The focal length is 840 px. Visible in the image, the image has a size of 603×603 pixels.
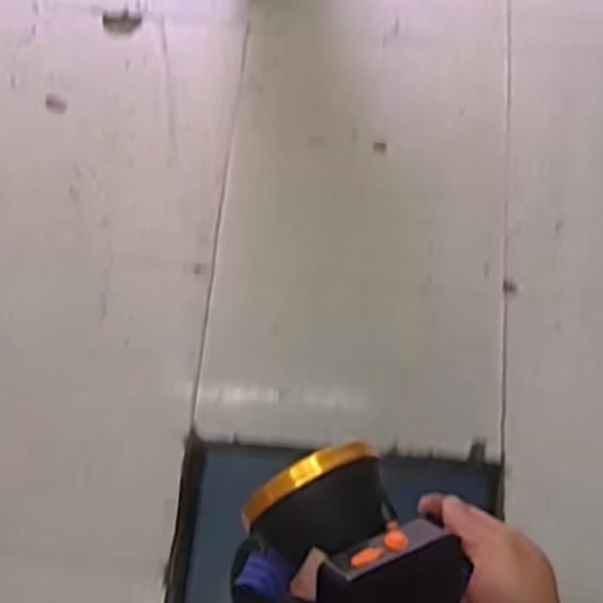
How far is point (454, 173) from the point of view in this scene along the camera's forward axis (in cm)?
184.2

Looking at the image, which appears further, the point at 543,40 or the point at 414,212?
the point at 543,40

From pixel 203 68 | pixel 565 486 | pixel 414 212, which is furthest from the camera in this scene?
pixel 203 68

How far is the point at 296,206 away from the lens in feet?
6.126

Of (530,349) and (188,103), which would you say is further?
(188,103)

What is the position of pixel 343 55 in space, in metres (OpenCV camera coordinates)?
(0.099, -0.574, 1.997)

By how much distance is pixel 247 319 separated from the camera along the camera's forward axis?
1.785 m

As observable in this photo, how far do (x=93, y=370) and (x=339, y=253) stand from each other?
574 millimetres

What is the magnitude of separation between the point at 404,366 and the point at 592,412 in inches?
15.73

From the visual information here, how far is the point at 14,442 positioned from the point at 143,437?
275 millimetres

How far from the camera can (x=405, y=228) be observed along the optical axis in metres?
1.818

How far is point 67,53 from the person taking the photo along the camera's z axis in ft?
6.749

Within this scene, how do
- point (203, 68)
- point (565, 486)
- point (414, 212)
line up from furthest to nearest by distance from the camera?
1. point (203, 68)
2. point (414, 212)
3. point (565, 486)

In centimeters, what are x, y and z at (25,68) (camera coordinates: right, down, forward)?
(-64.5, -54.3, 204.1)

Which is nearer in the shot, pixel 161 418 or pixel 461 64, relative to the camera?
pixel 161 418

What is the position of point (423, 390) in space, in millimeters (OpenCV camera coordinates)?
(251, 184, 1718)

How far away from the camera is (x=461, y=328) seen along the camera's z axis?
1750 millimetres

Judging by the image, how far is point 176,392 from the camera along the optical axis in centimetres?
173.3

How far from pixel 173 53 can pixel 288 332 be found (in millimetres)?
759

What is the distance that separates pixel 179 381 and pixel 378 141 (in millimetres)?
689

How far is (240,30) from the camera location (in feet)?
6.748

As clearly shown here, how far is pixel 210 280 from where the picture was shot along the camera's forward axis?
5.969 ft

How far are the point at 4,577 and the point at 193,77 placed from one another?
1174mm
